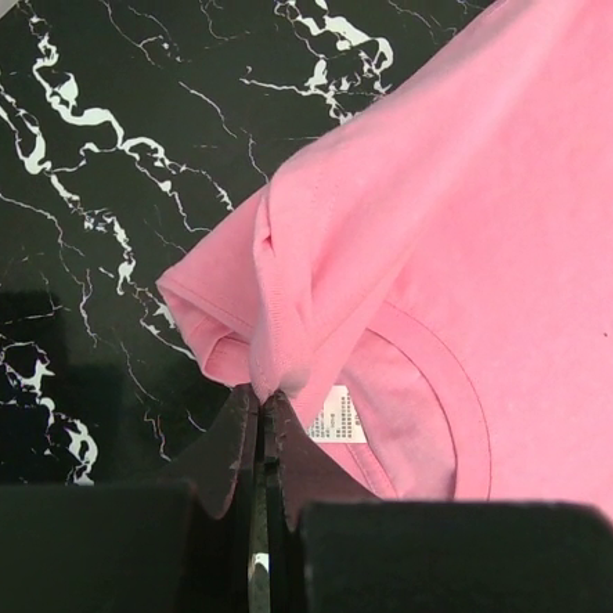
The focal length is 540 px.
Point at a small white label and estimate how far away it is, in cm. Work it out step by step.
Location: (338, 422)
Opposite edges: (336, 386), (336, 442)
Size in the image = 442 - 386 = 56 px
Actual size ~ 3.0 cm
Distance = focal length * actual size / size in the image = 540 * 3.0 / 56 = 28.9 cm
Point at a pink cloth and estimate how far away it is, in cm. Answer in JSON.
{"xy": [482, 256], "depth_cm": 28.8}
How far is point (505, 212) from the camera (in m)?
0.289
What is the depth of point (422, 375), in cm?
28.6
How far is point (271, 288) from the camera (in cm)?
14.0
